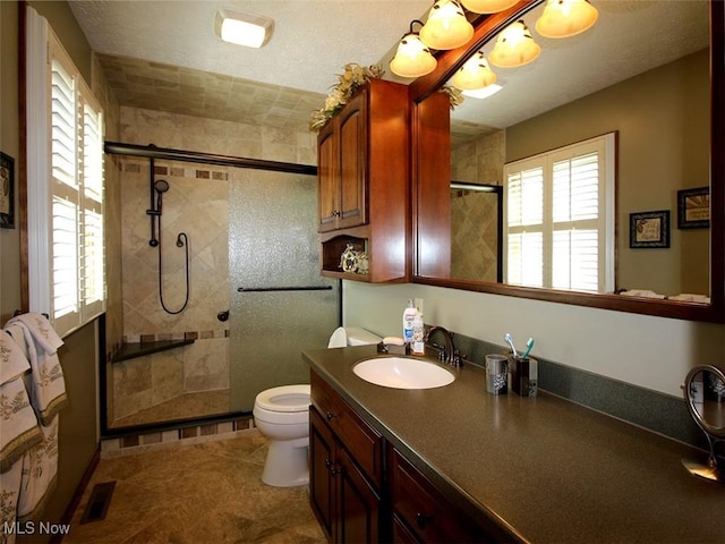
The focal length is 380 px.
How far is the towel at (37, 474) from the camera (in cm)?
111.7
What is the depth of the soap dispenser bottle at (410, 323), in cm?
170.0
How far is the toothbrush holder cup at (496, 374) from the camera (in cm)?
120.2
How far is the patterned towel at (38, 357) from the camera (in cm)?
117.6
